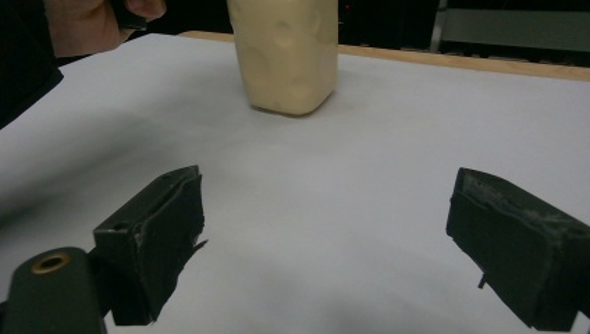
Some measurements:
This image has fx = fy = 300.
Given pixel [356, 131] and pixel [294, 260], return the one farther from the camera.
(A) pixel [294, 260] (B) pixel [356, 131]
(B)

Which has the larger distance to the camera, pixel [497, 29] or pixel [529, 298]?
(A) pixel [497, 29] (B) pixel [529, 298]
(A)

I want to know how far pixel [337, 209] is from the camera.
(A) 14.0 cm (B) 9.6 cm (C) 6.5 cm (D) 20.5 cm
(D)

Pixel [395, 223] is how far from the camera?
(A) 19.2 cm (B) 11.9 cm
(A)

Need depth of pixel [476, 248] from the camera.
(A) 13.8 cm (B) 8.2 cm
(B)

